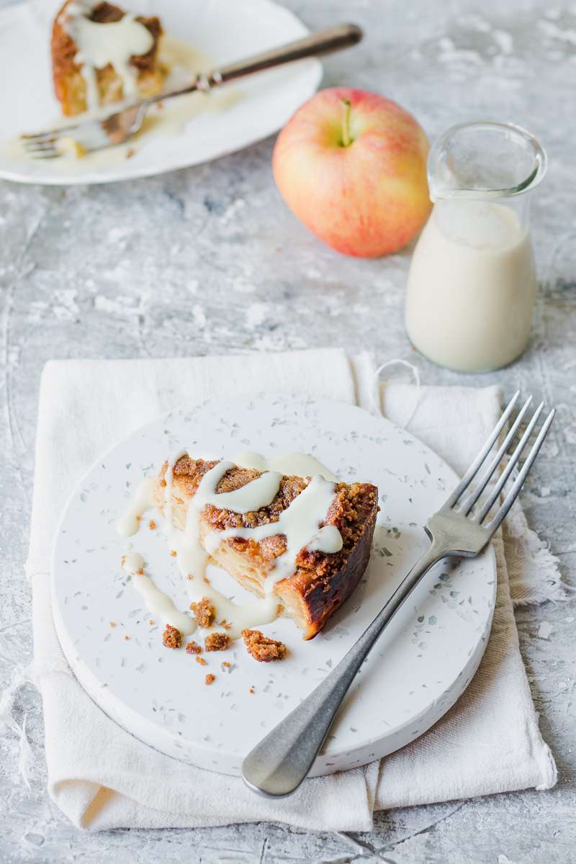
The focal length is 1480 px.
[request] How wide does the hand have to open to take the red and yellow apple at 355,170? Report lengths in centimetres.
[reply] 6.8
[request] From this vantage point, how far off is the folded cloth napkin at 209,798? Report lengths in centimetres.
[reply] 48.9
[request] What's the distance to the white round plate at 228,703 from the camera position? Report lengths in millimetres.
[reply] 495
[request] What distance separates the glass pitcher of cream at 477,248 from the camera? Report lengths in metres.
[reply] 0.601
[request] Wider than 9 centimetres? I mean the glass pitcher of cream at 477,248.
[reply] No
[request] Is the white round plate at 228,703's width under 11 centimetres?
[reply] No
